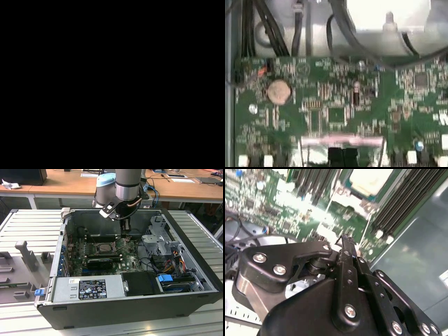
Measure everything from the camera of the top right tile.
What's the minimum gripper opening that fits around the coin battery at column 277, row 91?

Approximately 2.1 cm

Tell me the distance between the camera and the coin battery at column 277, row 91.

Approximately 22.6 cm

